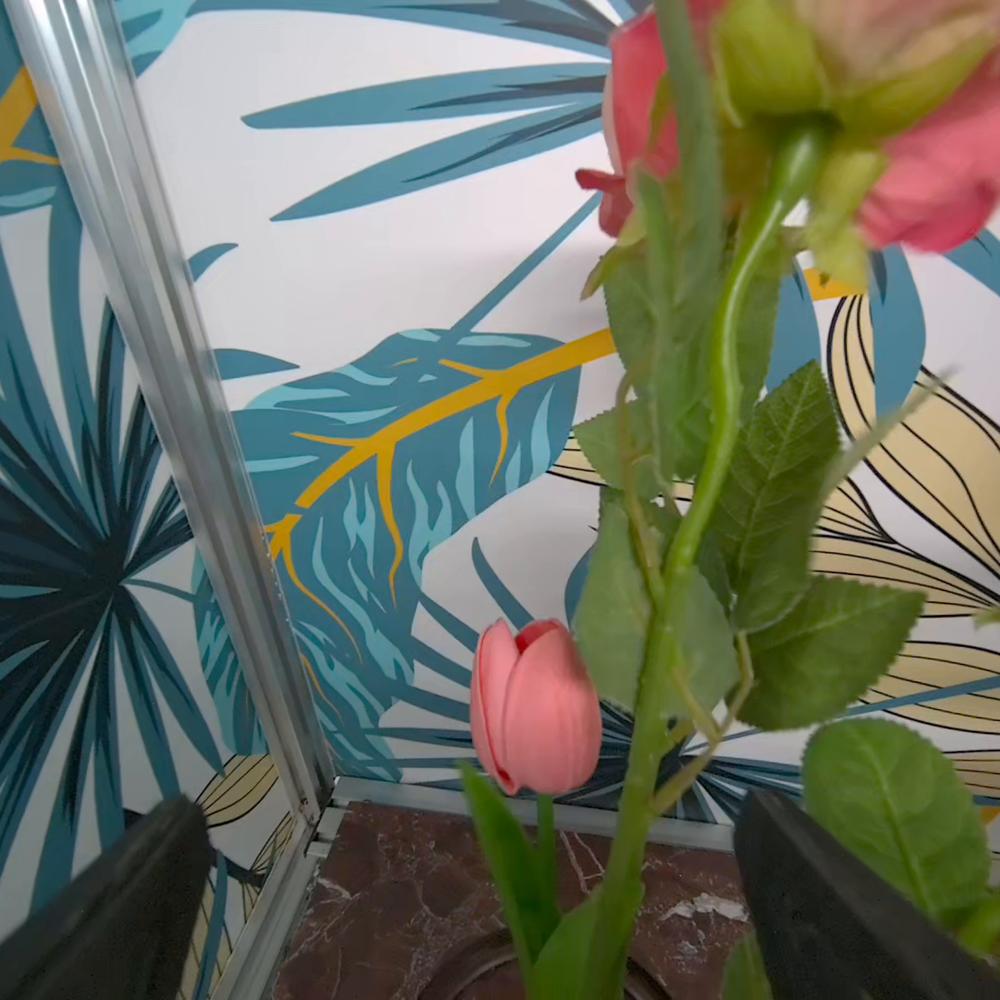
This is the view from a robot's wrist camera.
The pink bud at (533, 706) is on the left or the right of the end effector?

right

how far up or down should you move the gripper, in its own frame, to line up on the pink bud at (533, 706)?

0.02 meters down

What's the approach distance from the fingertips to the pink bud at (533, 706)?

0.04 meters

